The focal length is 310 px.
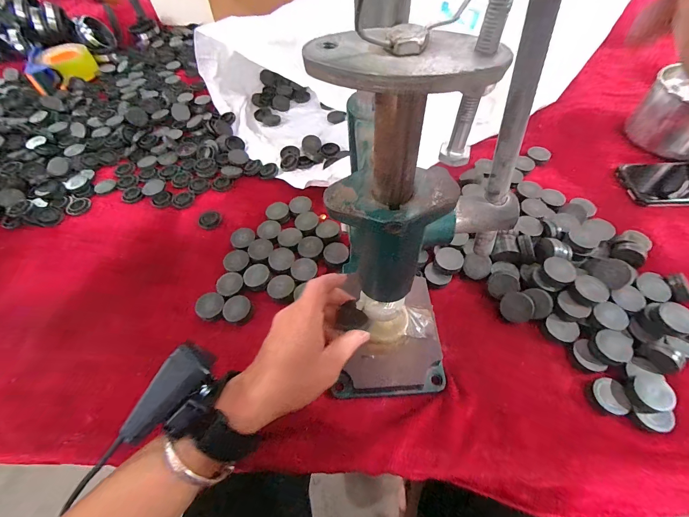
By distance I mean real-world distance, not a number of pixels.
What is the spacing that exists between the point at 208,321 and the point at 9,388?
2.105 ft

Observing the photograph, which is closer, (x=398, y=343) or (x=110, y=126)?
(x=398, y=343)

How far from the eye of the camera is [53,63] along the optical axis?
667mm

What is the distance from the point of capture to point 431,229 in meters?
0.207

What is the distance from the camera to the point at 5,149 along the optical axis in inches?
22.08

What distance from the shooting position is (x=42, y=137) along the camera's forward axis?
0.564 metres

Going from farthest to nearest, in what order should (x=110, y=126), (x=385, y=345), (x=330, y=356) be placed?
(x=110, y=126)
(x=385, y=345)
(x=330, y=356)

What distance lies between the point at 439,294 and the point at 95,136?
0.658 meters

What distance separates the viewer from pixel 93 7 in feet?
3.169

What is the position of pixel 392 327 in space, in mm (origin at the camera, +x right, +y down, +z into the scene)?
(49, 70, 317)

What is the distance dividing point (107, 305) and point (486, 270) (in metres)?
0.829

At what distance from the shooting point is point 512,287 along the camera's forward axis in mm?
357

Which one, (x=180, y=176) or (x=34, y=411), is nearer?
(x=180, y=176)

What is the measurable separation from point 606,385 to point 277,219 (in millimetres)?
416

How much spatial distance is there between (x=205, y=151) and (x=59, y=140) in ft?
0.964

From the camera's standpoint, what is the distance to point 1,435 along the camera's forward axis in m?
0.679

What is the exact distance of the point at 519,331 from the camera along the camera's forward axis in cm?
34.4

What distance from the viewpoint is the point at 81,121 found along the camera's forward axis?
0.603 m

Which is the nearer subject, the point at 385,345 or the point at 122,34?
the point at 385,345

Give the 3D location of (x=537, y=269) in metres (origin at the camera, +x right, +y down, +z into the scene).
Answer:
(0.224, 0.013, 0.363)

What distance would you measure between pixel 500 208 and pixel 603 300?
0.220m

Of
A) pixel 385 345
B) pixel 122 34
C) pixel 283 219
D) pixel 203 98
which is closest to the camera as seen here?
pixel 385 345

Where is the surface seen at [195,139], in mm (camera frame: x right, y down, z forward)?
(-261, -207, 548)
